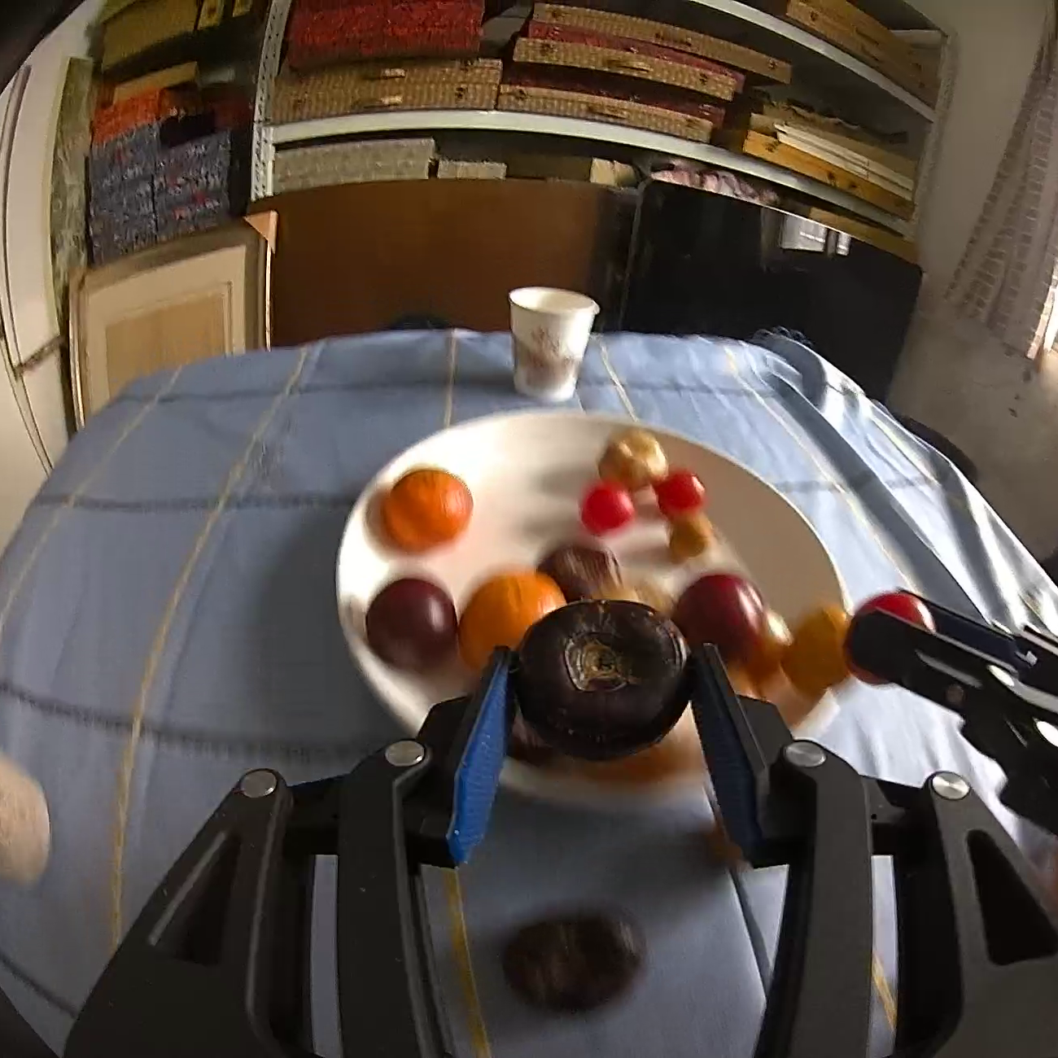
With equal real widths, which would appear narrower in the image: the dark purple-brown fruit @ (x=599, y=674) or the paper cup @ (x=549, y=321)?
The paper cup.
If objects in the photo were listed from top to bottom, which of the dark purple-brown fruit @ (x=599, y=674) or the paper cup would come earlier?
The paper cup.
